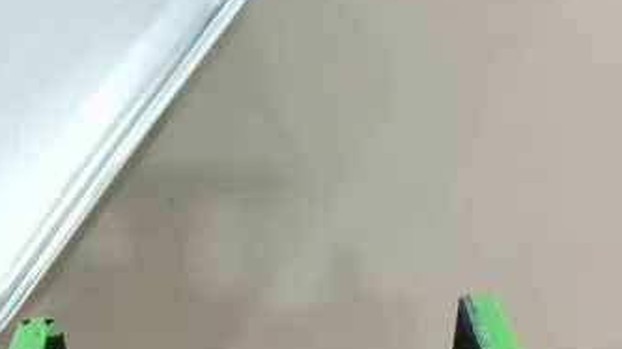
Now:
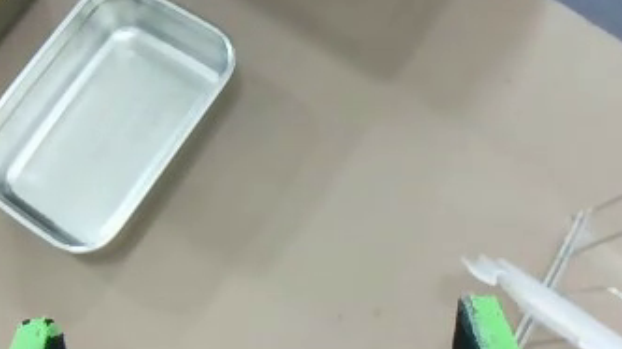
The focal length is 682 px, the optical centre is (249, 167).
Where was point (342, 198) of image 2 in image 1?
[432, 218]
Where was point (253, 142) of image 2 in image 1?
[277, 98]
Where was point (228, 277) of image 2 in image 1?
out of view
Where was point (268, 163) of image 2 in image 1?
[303, 141]
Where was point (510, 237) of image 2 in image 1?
out of view
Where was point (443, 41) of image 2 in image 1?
out of view
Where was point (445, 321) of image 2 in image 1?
out of view
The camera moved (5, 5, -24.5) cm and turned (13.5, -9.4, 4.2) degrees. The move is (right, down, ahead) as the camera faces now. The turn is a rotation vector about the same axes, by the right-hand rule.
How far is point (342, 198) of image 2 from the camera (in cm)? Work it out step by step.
Same point in image 1: (432, 218)
Lens distortion: small
Corrected for the turn = (432, 218) rotated by (-13.5, 9.4, -4.2) degrees = (581, 375)
Disparity in x = 581 − 342 = 239 px
Pixels from centre = 581 − 249 = 332 px
Depth = (focal length × move right − pixels from centre × move ahead) / disparity = (682 × 5 − 332 × (-24.5)) / 239 = (3410 − (-8134)) / 239 = 11544 / 239 = 48.3 cm
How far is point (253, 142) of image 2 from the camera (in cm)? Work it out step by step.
Same point in image 1: (277, 98)
Lens distortion: small
Corrected for the turn = (277, 98) rotated by (-13.5, 9.4, -4.2) degrees = (392, 254)
Disparity in x = 392 − 253 = 139 px
Pixels from centre = 392 − 249 = 143 px
Depth = (focal length × move right − pixels from centre × move ahead) / disparity = (682 × 5 − 143 × (-24.5)) / 139 = (3410 − (-3503.5)) / 139 = 6913.5 / 139 = 49.7 cm
